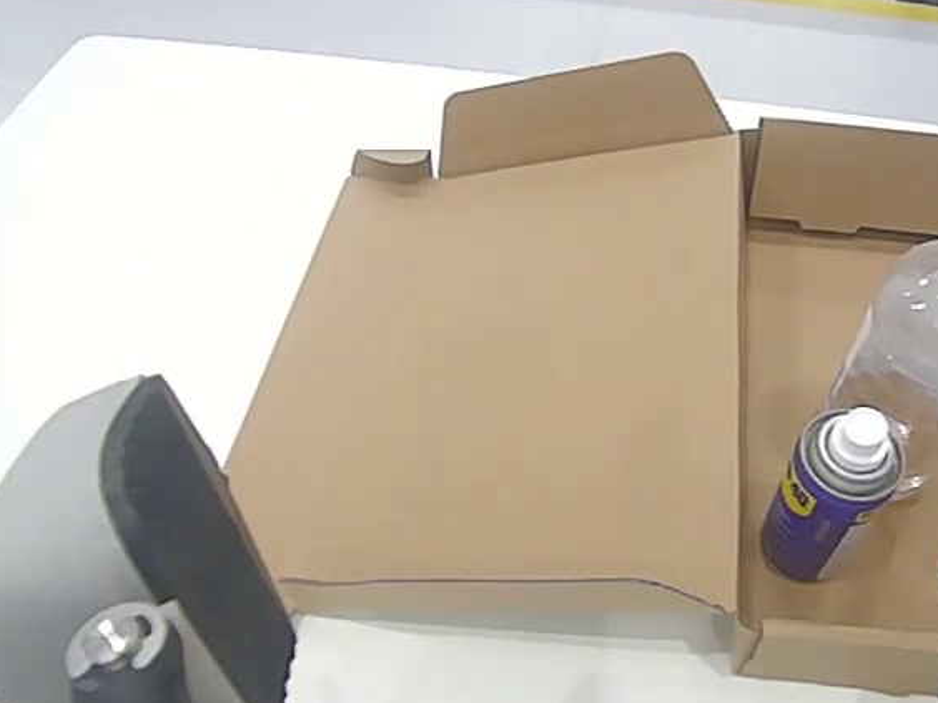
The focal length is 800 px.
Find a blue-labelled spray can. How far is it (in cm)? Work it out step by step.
Pixel: (844, 472)
Edge pixels: (786, 472), (874, 511)
Span in pixels = sqrt((874 - 786)**2 + (511 - 472)**2) = 96 px
Real span ~ 3.8 cm
Distance = focal length * real span / span in pixels = 800 * 3.8 / 96 = 31.7 cm
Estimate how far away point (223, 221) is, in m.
0.54
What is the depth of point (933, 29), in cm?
215.0
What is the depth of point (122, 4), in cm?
222.8
